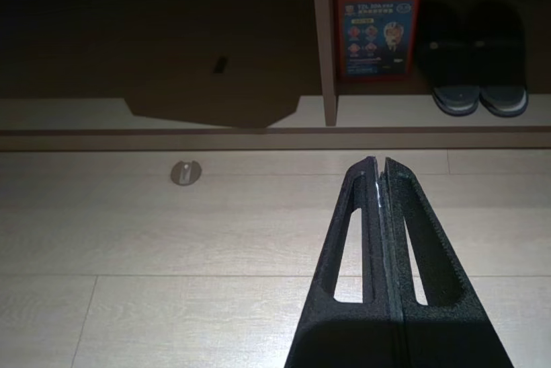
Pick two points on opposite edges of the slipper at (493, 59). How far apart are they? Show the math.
True size ≈ 10.7 cm
Edges: (471, 61), (525, 57)
Size in pixels = √((525 - 471)² + (61 - 57)²) = 54 px
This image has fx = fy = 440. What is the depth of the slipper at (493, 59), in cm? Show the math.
Depth = focal length × true size / size in pixels = 440 × 10.7 / 54 = 87.2 cm
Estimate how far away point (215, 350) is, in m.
0.680
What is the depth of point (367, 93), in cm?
82.5
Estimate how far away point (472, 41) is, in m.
0.832
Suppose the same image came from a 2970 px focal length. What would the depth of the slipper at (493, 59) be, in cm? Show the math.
Depth = focal length × true size / size in pixels = 2970 × 10.7 / 54 = 588.5 cm
